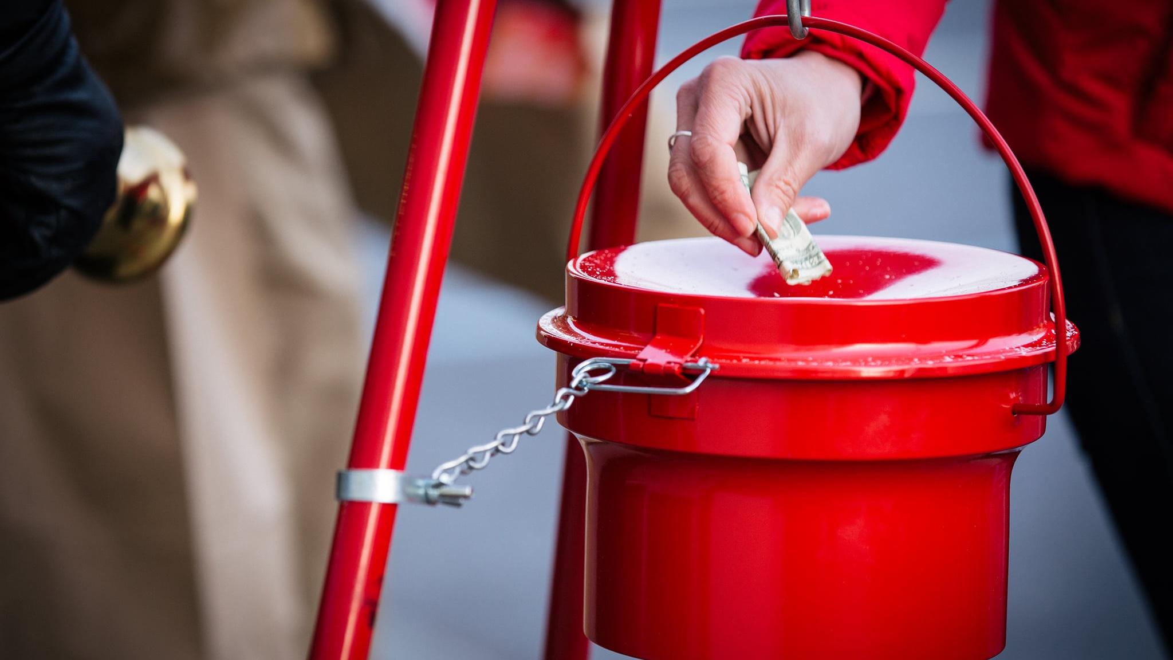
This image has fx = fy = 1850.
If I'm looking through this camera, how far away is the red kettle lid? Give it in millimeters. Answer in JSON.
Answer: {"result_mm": 869}
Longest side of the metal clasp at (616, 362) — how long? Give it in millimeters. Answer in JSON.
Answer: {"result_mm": 68}
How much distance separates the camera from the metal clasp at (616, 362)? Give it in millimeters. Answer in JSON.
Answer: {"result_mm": 873}
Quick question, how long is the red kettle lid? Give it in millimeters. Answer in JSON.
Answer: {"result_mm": 253}
